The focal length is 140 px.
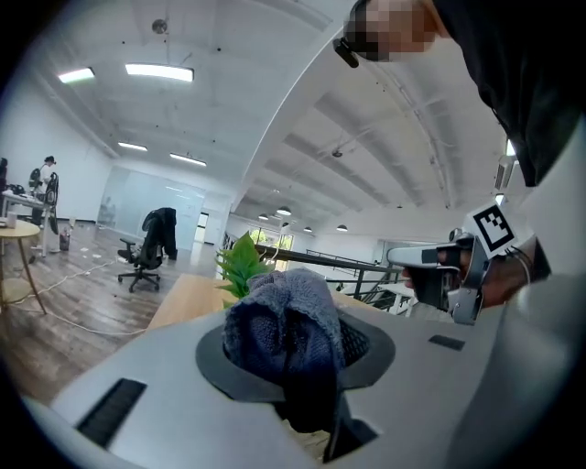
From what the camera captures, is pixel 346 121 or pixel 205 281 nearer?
pixel 205 281

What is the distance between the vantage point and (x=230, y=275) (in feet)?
0.920

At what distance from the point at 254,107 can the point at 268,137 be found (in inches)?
74.54

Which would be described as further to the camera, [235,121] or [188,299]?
[235,121]

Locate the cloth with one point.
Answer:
(286, 329)

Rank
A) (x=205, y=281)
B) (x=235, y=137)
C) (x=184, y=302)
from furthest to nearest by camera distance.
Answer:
(x=235, y=137) > (x=205, y=281) > (x=184, y=302)

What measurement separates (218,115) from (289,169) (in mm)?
2771

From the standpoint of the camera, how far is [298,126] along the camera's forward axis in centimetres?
268.6

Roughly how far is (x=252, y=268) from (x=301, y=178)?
199.00 inches

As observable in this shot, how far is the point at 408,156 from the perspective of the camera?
2463mm

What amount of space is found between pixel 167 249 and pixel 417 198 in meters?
6.965

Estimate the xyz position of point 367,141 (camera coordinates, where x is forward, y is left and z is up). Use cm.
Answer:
(252.5, -164.0, 206.1)

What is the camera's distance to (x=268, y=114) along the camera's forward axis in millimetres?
2391

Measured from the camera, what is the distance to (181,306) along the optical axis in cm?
41.1

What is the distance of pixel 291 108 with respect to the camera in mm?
908

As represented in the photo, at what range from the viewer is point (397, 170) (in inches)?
123.78

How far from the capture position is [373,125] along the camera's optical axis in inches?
81.50

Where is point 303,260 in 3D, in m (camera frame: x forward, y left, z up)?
(1.304, -0.093, -0.253)
